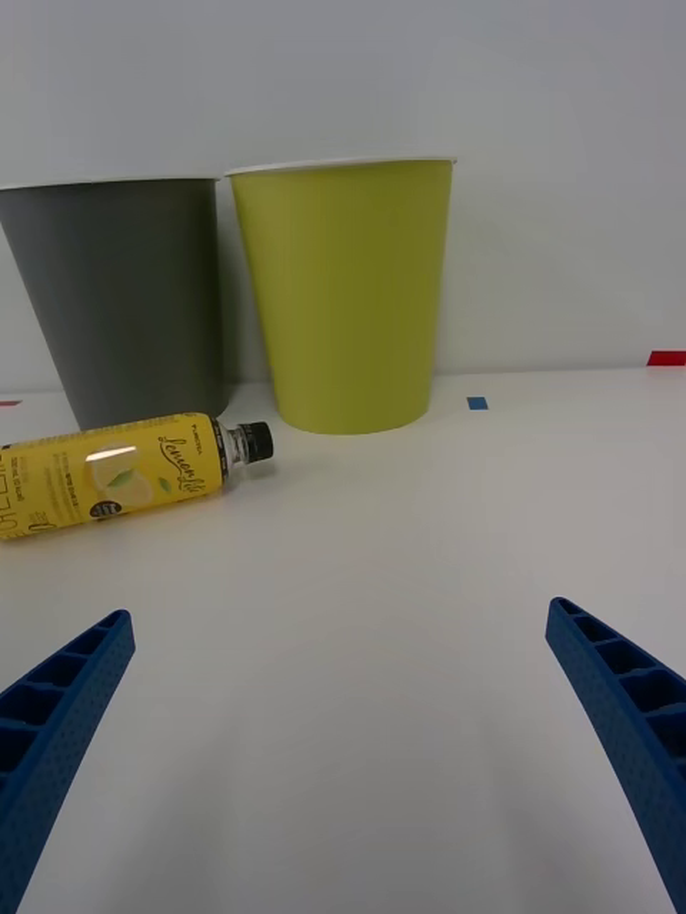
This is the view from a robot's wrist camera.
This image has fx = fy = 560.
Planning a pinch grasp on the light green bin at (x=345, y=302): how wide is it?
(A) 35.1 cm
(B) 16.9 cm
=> B
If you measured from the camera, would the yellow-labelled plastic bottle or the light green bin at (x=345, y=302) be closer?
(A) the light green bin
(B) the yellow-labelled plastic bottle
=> B
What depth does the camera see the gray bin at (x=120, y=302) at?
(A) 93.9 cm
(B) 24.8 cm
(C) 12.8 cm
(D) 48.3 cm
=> D
